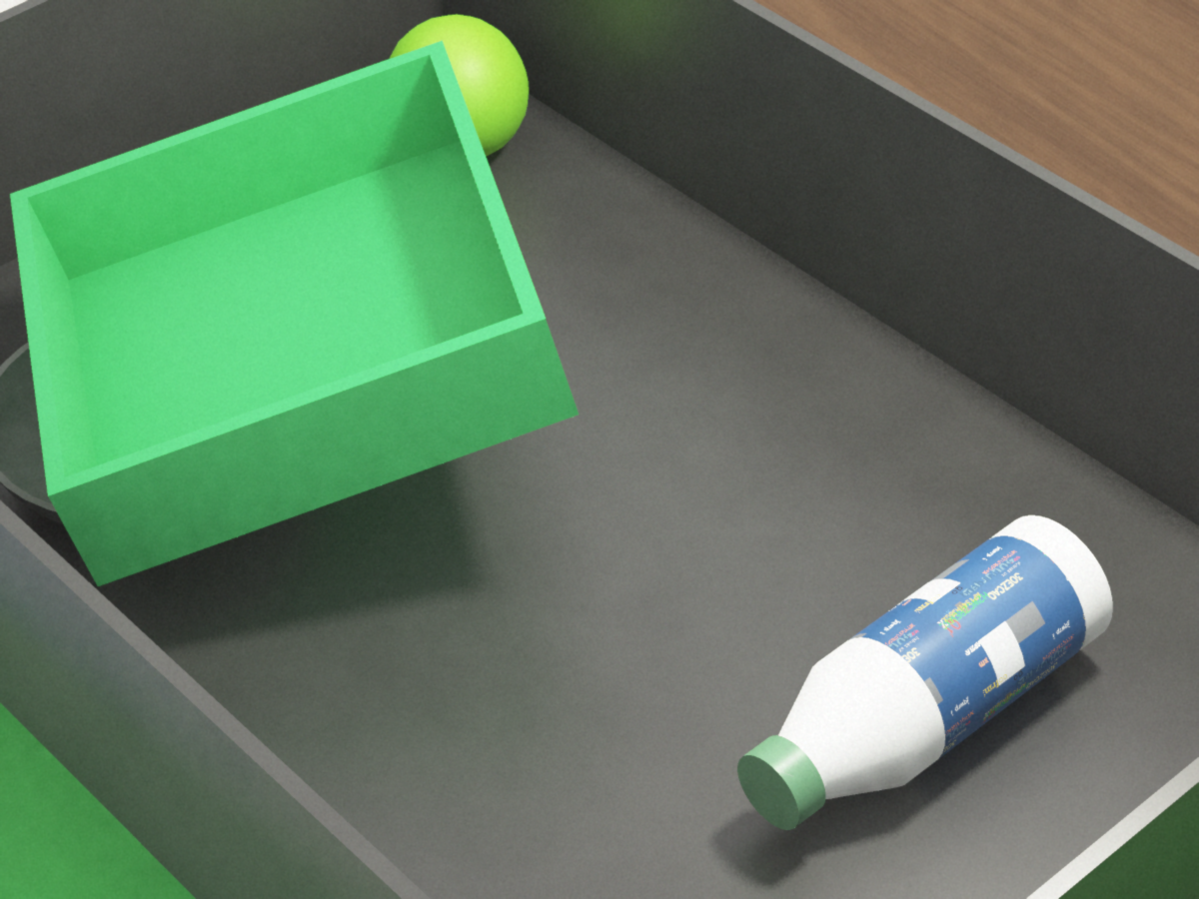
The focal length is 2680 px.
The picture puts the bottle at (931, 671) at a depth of 92.6 cm.
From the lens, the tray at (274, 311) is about 106.0 cm away.
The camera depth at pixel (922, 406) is 109.9 cm.
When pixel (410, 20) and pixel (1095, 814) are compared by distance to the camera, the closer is pixel (1095, 814).
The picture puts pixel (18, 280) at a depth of 117.0 cm.
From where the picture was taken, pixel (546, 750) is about 96.7 cm away.
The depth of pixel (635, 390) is 111.0 cm.
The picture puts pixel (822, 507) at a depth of 105.7 cm.
